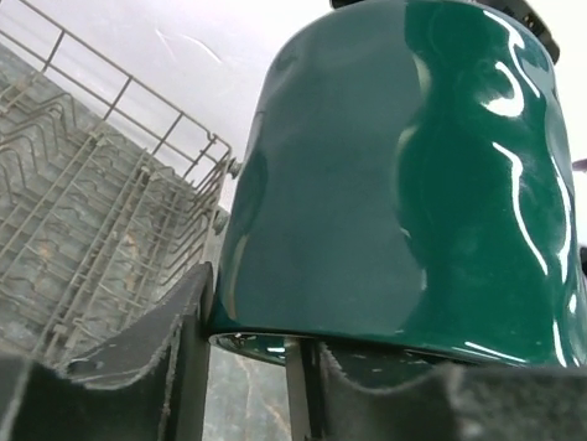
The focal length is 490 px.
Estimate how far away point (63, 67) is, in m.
0.73
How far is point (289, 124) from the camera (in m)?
0.11
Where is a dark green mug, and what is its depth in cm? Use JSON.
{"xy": [403, 219], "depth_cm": 9.5}
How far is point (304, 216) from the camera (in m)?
0.10
